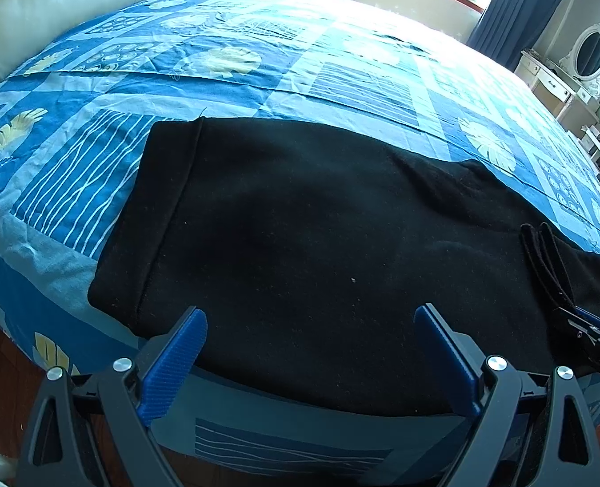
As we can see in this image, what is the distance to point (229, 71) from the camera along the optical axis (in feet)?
1.00

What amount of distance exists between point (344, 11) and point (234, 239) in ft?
3.45

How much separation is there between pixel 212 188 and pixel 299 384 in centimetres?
12.1

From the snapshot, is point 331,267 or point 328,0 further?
point 328,0

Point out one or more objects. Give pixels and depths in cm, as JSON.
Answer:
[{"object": "pants", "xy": [312, 230], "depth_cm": 15.4}, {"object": "bed", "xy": [232, 61], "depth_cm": 32.6}]

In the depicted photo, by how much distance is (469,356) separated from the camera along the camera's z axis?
0.229ft

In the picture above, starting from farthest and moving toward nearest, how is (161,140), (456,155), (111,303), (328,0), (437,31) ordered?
(437,31) > (328,0) > (456,155) > (161,140) > (111,303)

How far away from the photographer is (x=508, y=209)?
22.3 cm

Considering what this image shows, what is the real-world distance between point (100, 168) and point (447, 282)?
0.954 feet

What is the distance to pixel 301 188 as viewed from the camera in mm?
166

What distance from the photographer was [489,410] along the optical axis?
0.05 metres

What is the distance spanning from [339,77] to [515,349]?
0.39m

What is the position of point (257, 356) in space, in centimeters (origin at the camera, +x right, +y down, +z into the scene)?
(-2.0, 5.3, 11.9)

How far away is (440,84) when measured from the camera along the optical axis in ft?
1.45

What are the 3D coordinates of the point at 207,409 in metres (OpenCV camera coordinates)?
(-0.060, 0.106, 0.144)

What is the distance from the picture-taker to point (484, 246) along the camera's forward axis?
18.8 centimetres

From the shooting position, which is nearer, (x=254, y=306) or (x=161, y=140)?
(x=254, y=306)

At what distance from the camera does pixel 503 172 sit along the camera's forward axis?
298 millimetres
